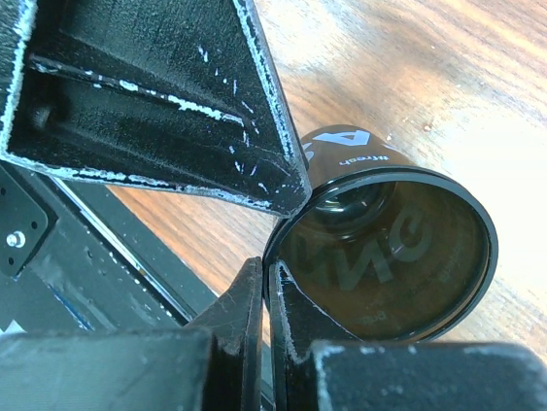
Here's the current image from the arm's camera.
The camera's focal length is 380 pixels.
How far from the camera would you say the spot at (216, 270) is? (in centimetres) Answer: 26.9 cm
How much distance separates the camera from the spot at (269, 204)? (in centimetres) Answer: 11.4 cm
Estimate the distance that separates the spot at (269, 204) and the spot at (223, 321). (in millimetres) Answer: 40 mm
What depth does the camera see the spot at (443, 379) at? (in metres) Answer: 0.031 m
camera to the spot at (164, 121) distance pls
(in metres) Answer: 0.094 m
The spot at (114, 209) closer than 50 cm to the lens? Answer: yes
